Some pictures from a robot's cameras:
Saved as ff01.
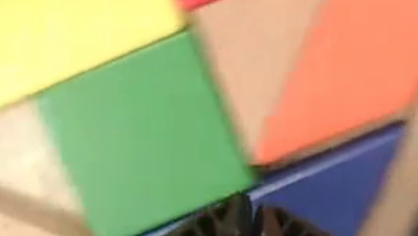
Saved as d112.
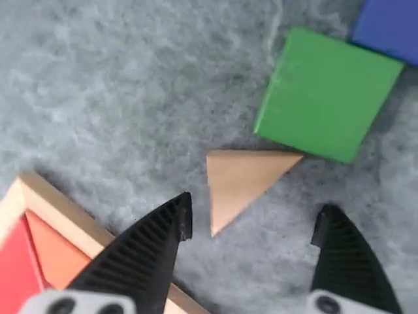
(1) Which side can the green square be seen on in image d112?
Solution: right
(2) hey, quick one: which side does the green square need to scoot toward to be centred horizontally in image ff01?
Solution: right
